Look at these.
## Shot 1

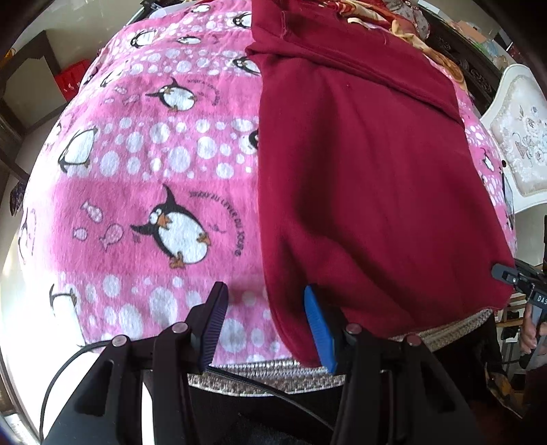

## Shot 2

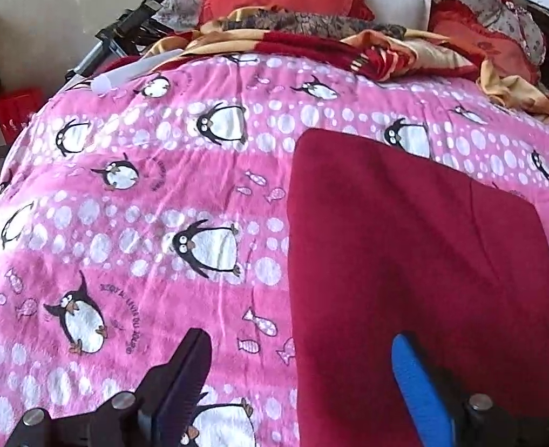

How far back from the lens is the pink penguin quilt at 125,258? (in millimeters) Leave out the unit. 227
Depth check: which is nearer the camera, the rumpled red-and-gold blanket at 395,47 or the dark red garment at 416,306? dark red garment
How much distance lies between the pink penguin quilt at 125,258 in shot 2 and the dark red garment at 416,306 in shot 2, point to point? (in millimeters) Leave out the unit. 199
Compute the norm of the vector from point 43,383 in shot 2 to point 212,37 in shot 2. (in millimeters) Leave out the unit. 431
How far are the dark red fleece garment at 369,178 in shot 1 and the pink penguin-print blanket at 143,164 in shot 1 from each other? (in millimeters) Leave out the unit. 185
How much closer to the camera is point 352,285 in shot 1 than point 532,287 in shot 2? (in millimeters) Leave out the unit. 37
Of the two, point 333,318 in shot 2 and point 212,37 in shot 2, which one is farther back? point 212,37 in shot 2
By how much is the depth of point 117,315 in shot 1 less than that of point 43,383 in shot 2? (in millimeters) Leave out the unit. 52
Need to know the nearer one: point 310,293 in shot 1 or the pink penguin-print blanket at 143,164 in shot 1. point 310,293 in shot 1
